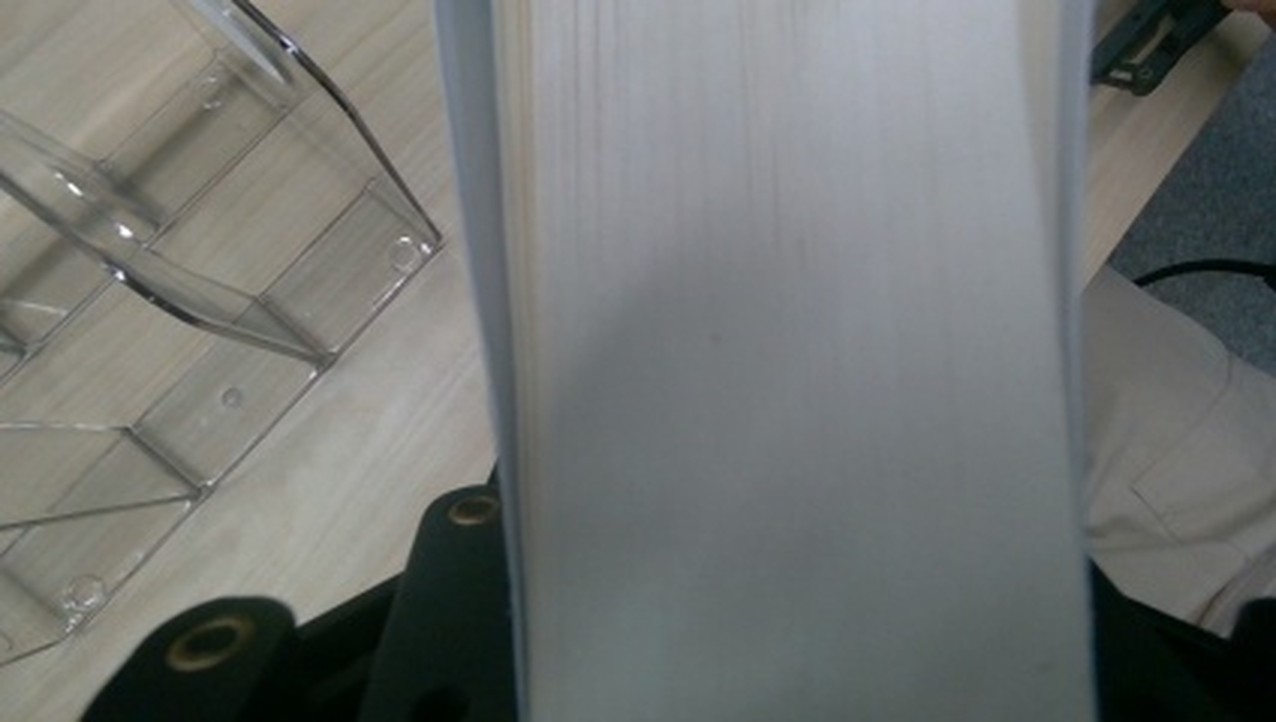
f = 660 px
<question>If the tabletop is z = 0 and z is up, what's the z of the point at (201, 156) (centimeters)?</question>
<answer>0.0 centimetres</answer>
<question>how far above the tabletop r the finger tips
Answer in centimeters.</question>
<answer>20.8 centimetres</answer>
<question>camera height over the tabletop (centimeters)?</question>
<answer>32.0 centimetres</answer>
